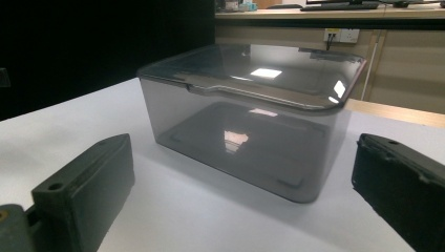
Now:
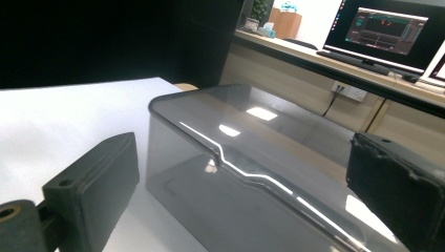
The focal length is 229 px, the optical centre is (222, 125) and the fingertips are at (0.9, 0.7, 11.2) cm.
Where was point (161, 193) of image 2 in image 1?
[169, 142]
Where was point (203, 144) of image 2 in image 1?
[177, 81]
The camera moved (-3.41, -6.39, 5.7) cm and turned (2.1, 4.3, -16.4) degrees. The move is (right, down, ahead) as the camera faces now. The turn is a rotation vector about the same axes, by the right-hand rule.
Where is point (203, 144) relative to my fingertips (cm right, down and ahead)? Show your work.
In image 1: (177, 81)
Lens distortion: small
Without the rotation = (177, 81) rotated by (-2.1, -4.3, 16.4) degrees = (173, 75)
Disparity in y = 75 − 144 = -69 px
Pixels from centre = 75 − 125 = -50 px
Depth = (focal length × move down − pixels from centre × move ahead) ÷ disparity = (229 × (-6.39) − (-50) × 5.7) ÷ (-69) = (-1463.31 − (-285)) ÷ (-69) = -1178.31 ÷ (-69) = 17.1 cm
Right of the camera = (x − centre x) × depth ÷ focal length = (203 − 222) × 17.1 ÷ 229 = -1.4 cm
Down from the camera = (y − centre y) × depth ÷ focal length = (144 − 125) × 17.1 ÷ 229 = 1.4 cm
From the fingertips = (right, down, depth) − fingertips = (-1.4, 1.4, 17.1) − (0.9, 0.7, 11.2) = (-2.3, 0.7, 5.9) cm
Is that point where the fingertips would close? no
